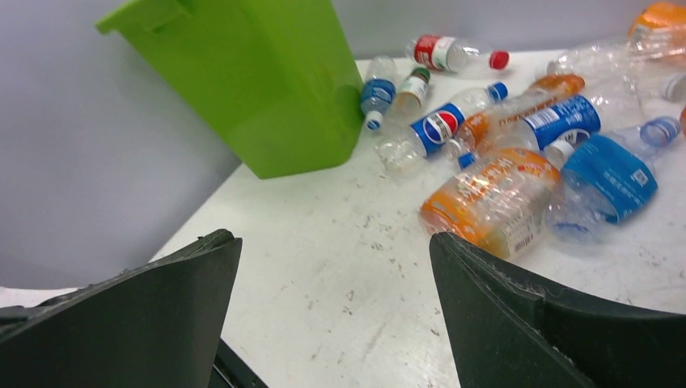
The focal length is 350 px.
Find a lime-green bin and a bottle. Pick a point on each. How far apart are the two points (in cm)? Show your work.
Lime-green bin: pixel (251, 56), depth ≈ 50.8 cm
Bottle: pixel (608, 186), depth ≈ 36.0 cm
Difference across the image ≈ 45.1 cm
Depth difference = 50.8 − 36.0 = 14.8 cm
Distance = √(difference across the image² + depth difference²) = √(45.1² + 14.8²) = 47.5 cm
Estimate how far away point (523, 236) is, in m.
0.38
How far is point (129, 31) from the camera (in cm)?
51.3
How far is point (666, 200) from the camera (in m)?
0.37
